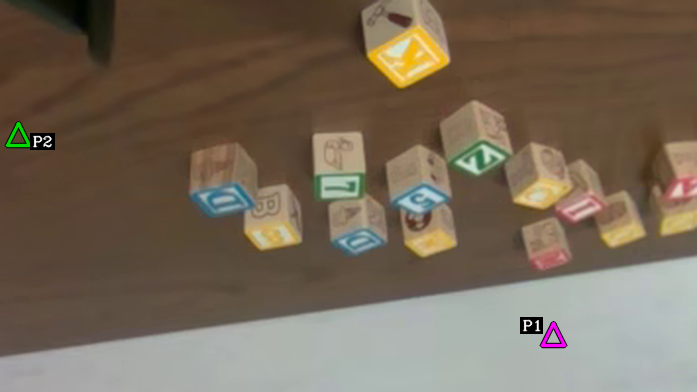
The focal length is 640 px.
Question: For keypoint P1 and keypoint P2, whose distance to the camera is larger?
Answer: I'd go with keypoint P1.

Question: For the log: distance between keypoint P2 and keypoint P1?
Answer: I get 0.452m.

